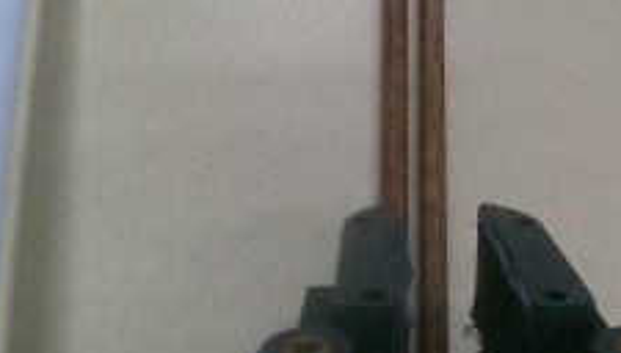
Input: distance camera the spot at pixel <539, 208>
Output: About 144 mm.
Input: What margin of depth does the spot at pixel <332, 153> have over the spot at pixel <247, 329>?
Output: About 26 mm.
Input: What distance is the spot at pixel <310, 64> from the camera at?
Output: About 158 mm.
